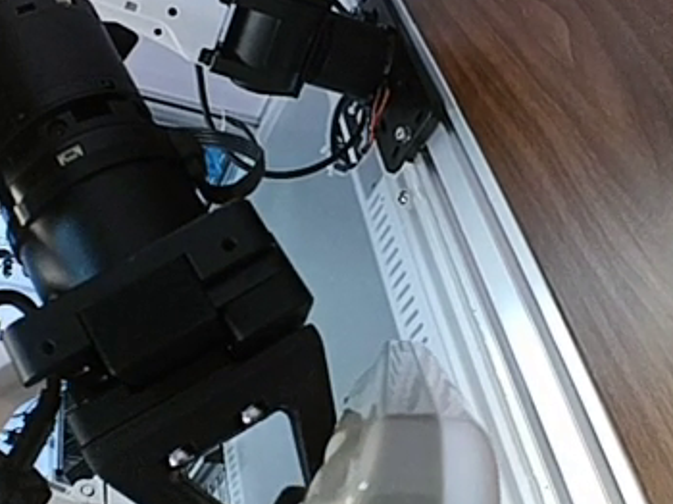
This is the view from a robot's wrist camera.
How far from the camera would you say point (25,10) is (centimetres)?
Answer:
17.2
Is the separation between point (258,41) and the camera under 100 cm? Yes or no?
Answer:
Yes.
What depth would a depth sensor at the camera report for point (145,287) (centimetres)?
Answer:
13.3
